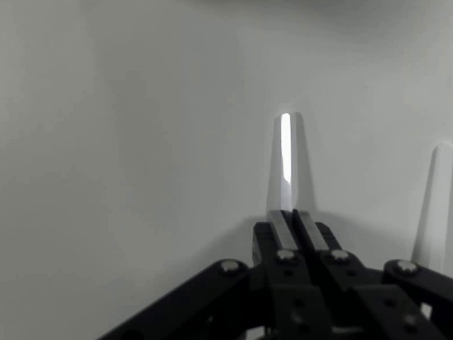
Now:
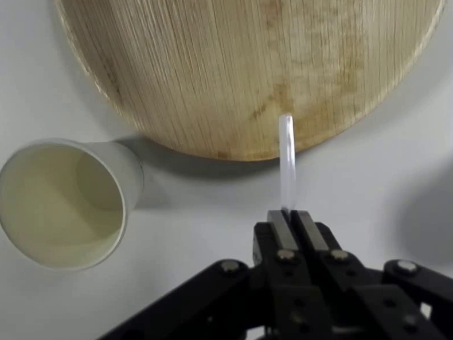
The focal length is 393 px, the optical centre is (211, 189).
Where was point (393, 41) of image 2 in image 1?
out of view
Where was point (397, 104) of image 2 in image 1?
out of view
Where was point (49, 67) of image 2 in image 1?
out of view
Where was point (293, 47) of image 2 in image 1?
out of view
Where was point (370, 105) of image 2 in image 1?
out of view
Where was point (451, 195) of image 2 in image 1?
out of view
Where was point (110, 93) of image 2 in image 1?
out of view
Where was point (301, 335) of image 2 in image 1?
on the gripper
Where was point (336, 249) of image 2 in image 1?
on the gripper
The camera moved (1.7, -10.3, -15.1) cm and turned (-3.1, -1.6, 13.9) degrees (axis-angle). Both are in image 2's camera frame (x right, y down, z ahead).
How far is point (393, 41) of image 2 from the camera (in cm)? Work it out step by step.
Same point in image 1: out of view, so can't triangulate
Depth ≈ 25.3 cm
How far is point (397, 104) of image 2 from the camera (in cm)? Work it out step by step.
Same point in image 1: out of view, so can't triangulate
Depth ≈ 27.7 cm
